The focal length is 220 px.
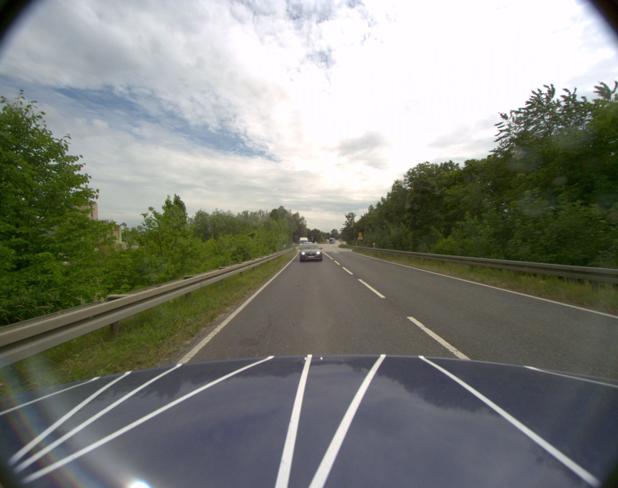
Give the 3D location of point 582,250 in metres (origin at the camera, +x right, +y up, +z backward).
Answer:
(9.33, -0.15, -7.44)

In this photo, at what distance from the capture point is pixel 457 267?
10210 mm

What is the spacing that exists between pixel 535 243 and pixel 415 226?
9.16m

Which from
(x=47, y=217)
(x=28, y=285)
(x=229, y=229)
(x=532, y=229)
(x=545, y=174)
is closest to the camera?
(x=28, y=285)

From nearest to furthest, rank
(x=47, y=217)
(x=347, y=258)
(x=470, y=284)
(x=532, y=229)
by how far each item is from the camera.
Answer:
(x=47, y=217)
(x=470, y=284)
(x=532, y=229)
(x=347, y=258)

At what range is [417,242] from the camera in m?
17.7

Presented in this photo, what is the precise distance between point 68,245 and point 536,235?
14123mm

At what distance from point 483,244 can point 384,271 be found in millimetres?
4727

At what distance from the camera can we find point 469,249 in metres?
10.7

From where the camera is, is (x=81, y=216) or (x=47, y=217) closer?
(x=47, y=217)

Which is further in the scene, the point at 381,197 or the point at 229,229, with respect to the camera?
the point at 381,197

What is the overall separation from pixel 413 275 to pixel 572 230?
539 centimetres

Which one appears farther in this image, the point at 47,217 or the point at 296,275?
the point at 296,275

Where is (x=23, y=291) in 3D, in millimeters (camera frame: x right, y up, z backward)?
(-4698, -741, -3553)

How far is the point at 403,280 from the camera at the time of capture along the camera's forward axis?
911 centimetres

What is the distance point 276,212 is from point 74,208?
223 ft

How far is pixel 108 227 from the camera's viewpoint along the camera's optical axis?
559 centimetres

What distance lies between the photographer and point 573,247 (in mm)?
8465

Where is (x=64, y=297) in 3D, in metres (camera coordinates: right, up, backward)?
(-4.39, -0.92, -3.87)

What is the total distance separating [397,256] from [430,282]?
9040mm

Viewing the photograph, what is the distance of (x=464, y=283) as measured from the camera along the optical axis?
26.4 feet

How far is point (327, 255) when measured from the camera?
990 inches

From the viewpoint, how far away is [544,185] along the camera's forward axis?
533 inches
